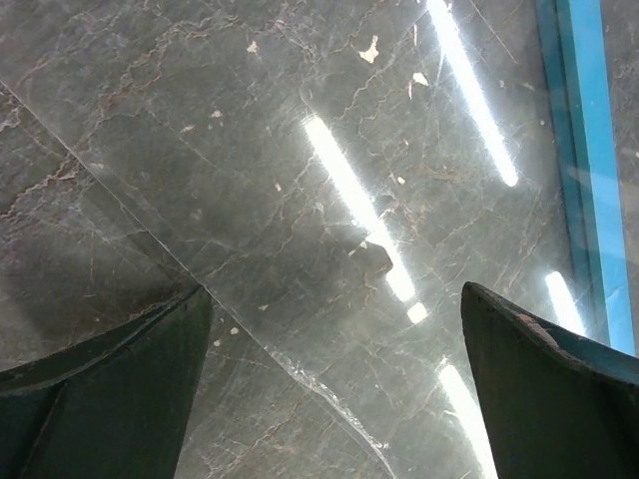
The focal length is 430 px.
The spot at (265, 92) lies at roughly 152 millimetres from the camera.
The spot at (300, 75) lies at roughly 156 millimetres from the camera.
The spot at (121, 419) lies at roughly 89 millimetres from the camera.
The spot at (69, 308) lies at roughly 139 millimetres from the camera.
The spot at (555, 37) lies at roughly 194 millimetres from the camera.
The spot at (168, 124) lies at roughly 142 millimetres from the camera.
